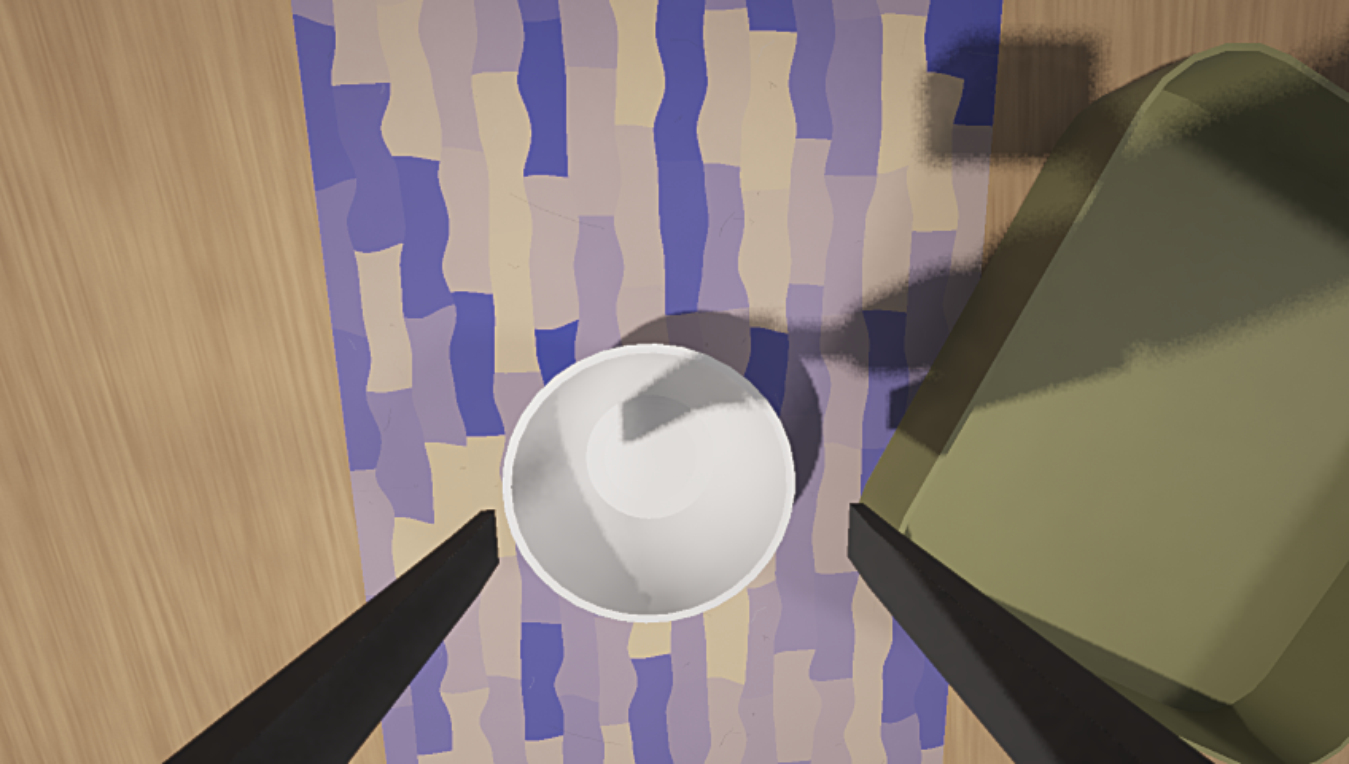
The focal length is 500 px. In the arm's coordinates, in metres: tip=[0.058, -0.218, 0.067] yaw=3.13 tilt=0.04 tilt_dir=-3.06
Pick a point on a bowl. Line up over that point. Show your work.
Bowl: pixel (648, 483)
Where the gripper would land: (665, 456)
Offset right in the image ≈ -0.008 m
Offset up in the image ≈ -0.012 m
Image right, in the arm's axes = (cos(yaw), sin(yaw)) = (cos(3.13), sin(3.13)) = (-1.000, 0.012)
Image up, in the arm's axes = (-sin(yaw), cos(yaw)) = (-0.012, -1.000)
Move = offset right * image right + offset up * image up = -0.008 * (-1.000, 0.012) + (-0.012) * (-0.012, -1.000) = (0.008, 0.012) m
Goal = tip + move = (0.058, -0.218) + (0.008, 0.012) = (0.066, -0.206) m
Distance to move = sqrt(0.008^2 + 0.012^2) = 0.014 m
Lined up before the move (within 0.02 m)? 0.014 < 0.02, so yes
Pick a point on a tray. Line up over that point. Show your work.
Tray: pixel (1163, 408)
Where the gripper would land: (665, 456)
Offset right in the image ≈ 0.226 m
Offset up in the image ≈ 0.016 m
Image right, in the arm's axes = (cos(yaw), sin(yaw)) = (cos(3.13), sin(3.13)) = (-1.000, 0.012)
Image up, in the arm's axes = (-sin(yaw), cos(yaw)) = (-0.012, -1.000)
Move = offset right * image right + offset up * image up = 0.226 * (-1.000, 0.012) + 0.016 * (-0.012, -1.000) = (-0.226, -0.013) m
Goal = tip + move = (0.058, -0.218) + (-0.226, -0.013) = (-0.168, -0.231) m
Distance to move = sqrt((-0.226)^2 + (-0.013)^2) = 0.226 m
Lined up before the move (within 0.02 m)? 0.226 >= 0.02, so no
